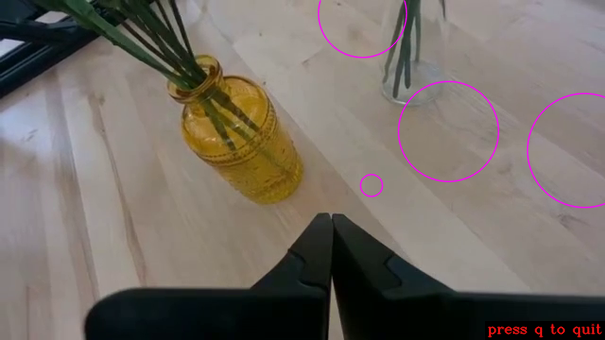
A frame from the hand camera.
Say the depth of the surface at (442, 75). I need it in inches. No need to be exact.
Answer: About 11 inches.
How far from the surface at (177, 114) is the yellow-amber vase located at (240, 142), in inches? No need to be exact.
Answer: About 8 inches.
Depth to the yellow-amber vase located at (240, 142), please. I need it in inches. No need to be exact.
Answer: About 8 inches.
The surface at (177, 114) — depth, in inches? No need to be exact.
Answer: About 14 inches.
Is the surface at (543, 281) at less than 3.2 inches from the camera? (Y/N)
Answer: N.
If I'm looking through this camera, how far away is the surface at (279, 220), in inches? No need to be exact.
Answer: About 10 inches.
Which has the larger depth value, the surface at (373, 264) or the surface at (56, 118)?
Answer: The surface at (56, 118).
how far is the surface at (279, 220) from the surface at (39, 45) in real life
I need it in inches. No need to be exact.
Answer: About 20 inches.
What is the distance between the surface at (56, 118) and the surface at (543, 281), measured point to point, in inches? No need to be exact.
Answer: About 22 inches.
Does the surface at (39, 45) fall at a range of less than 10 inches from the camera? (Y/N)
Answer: N.
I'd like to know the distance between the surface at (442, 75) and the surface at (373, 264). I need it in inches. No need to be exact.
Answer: About 10 inches.
